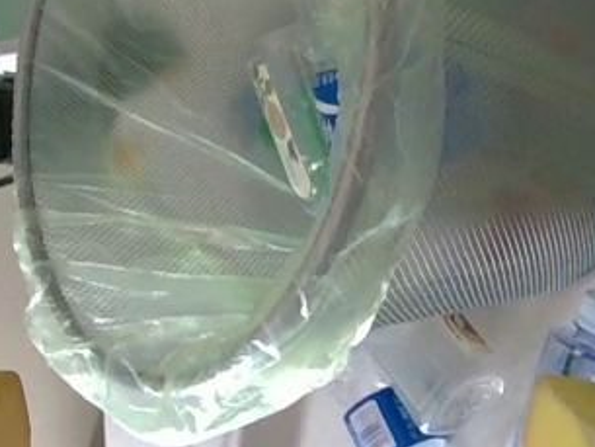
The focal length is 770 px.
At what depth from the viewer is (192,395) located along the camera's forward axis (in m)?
0.283

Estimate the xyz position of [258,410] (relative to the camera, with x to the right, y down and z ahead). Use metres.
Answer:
(-0.015, 0.072, 0.306)

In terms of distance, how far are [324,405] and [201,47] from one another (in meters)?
0.316

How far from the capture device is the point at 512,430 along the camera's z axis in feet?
1.640

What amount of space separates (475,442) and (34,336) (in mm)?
300

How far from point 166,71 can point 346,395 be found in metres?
0.265

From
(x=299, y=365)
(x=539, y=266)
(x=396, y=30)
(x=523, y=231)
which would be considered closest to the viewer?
(x=396, y=30)

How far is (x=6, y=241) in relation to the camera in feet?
2.969

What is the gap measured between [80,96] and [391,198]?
0.797 feet

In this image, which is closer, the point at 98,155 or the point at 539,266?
the point at 539,266

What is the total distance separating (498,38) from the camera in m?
0.295

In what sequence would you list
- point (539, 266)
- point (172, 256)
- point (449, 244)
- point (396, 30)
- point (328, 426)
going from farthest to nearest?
point (328, 426) > point (172, 256) > point (539, 266) > point (449, 244) > point (396, 30)

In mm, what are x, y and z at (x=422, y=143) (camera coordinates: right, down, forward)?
(40, -26, 247)

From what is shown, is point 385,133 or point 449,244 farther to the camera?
point 449,244

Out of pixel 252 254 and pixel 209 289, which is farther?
pixel 252 254

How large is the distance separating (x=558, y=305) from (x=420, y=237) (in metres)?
0.227

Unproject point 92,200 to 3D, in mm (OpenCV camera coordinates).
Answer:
(-111, -13, 414)

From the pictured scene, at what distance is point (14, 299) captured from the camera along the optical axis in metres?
0.903

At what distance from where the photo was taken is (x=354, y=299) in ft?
0.893

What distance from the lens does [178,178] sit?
17.77 inches

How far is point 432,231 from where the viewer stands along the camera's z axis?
11.32 inches

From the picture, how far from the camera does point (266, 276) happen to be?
43.5cm

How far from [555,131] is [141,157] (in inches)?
9.00
